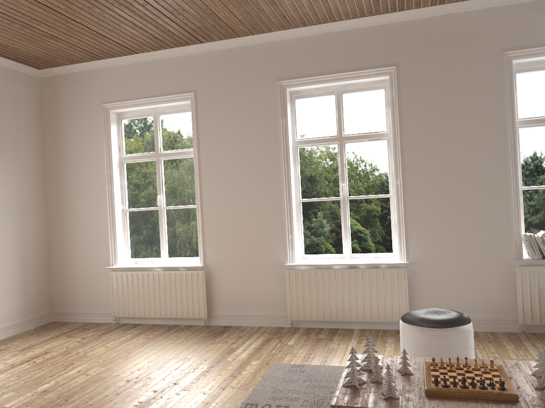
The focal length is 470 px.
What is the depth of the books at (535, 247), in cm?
436.5
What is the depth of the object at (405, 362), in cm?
269.8
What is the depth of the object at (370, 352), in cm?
278.7
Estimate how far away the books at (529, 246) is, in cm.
438.7
